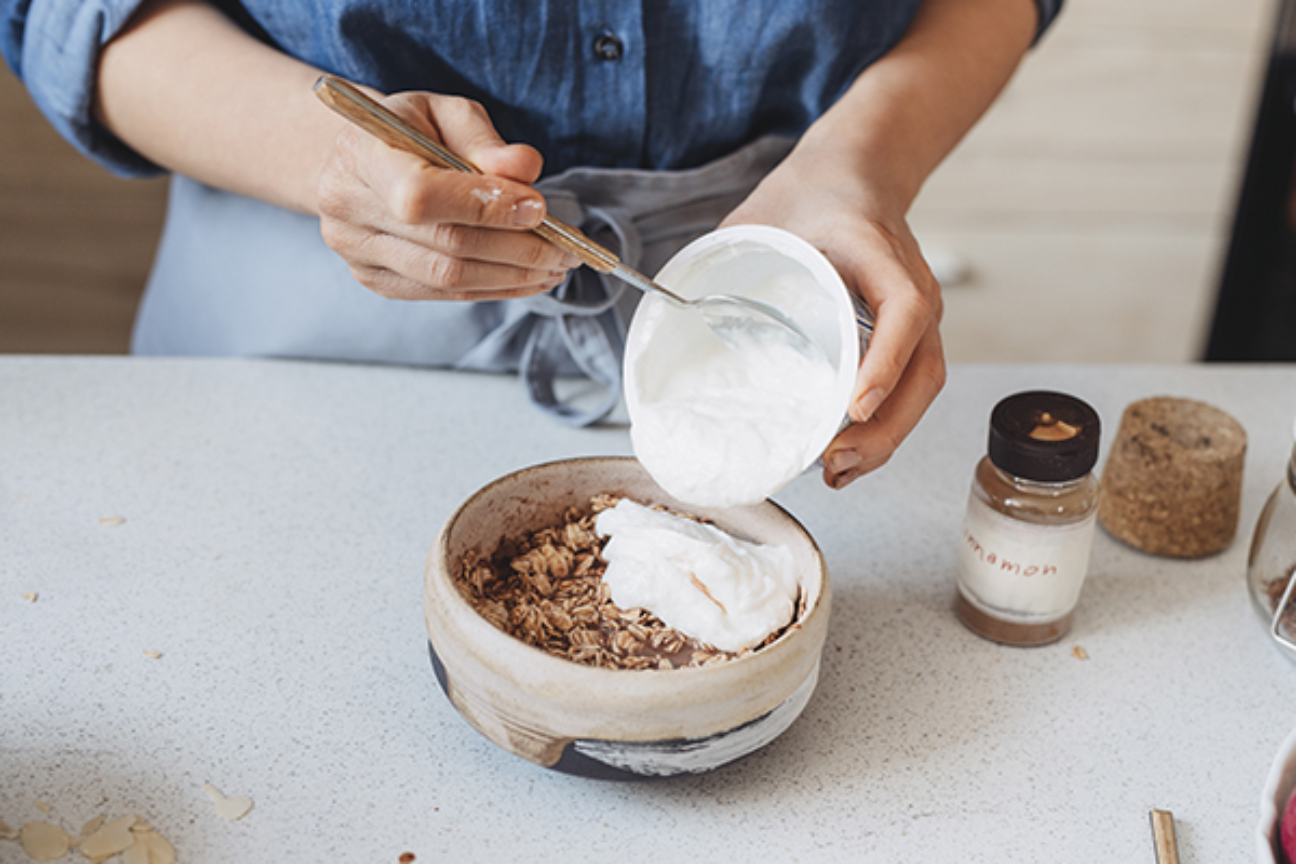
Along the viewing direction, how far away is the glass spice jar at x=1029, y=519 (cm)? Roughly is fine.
around 58 cm
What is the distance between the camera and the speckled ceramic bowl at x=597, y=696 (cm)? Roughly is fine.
around 49 cm
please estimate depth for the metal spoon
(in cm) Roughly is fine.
around 55 cm
